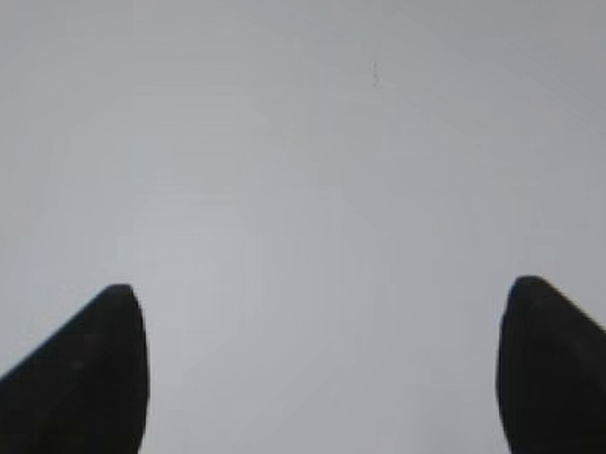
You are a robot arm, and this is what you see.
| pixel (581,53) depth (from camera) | 41 centimeters |
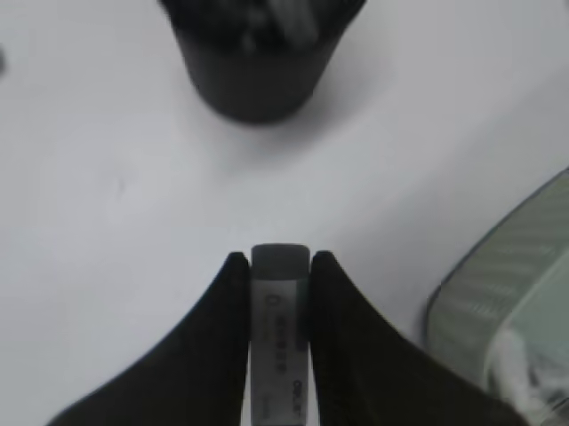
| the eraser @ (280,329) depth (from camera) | 11 centimeters |
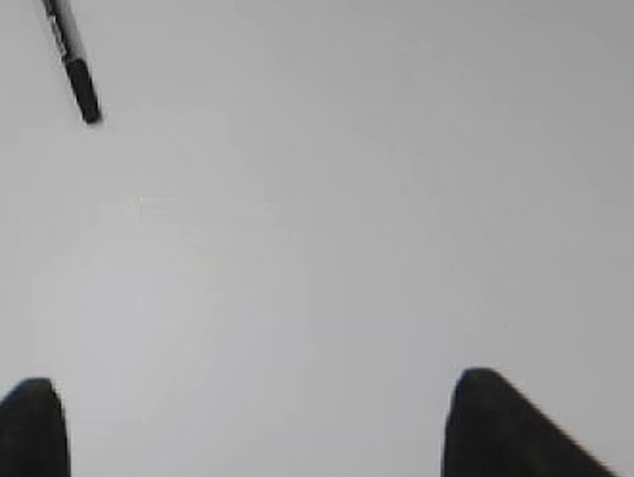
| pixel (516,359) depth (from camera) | 35 centimeters |
